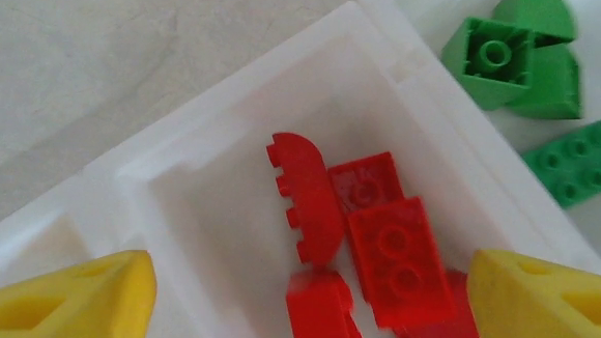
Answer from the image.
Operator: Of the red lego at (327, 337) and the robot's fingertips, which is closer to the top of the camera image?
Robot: the robot's fingertips
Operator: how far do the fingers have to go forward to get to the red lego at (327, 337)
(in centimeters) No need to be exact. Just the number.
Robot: 3
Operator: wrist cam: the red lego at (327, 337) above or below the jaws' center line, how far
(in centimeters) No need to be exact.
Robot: down: 6
